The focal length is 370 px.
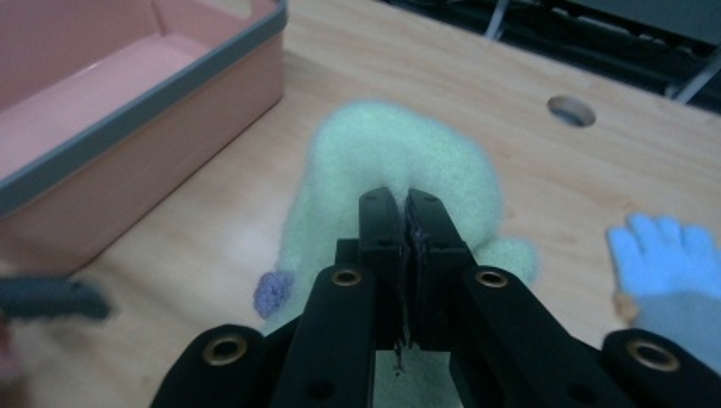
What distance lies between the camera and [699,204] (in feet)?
1.041

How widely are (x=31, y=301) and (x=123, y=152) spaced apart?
4.12 inches

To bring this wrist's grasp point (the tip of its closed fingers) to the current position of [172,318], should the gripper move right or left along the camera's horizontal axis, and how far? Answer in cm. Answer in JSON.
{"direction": "left", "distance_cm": 12.3}

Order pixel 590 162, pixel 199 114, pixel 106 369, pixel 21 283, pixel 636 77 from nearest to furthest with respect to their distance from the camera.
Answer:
1. pixel 21 283
2. pixel 106 369
3. pixel 199 114
4. pixel 590 162
5. pixel 636 77

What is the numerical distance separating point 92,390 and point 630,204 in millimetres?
403

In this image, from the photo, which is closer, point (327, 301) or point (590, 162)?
point (327, 301)

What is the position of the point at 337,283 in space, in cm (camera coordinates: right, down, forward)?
(-0.4, 1.5, 6.9)

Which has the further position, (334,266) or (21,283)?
(21,283)

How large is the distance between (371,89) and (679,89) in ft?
5.342

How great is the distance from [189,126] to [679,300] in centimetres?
35.3

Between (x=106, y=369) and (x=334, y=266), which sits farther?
(x=106, y=369)

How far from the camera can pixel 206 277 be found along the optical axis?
0.794ft

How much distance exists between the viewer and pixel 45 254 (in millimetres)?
210

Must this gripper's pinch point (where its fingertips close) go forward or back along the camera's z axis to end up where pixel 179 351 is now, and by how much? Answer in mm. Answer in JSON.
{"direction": "forward", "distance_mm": 102}

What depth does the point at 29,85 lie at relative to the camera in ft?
1.041

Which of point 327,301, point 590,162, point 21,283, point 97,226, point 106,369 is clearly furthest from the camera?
point 590,162

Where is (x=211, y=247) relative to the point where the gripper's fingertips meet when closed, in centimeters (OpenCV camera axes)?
(-11.1, 2.4, 14.3)

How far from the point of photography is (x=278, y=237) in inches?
10.42

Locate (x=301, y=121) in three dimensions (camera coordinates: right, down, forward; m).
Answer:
(-0.053, -0.075, 0.338)

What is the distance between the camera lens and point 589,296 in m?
0.257

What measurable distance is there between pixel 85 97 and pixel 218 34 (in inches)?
5.22

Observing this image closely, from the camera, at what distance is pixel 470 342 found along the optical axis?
0.068 m

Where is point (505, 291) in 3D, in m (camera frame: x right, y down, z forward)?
(0.026, 0.016, 0.066)

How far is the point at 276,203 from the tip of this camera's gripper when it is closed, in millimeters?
184

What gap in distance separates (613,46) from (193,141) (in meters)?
1.955

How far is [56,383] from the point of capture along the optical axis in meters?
0.200

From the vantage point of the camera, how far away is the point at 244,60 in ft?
0.888
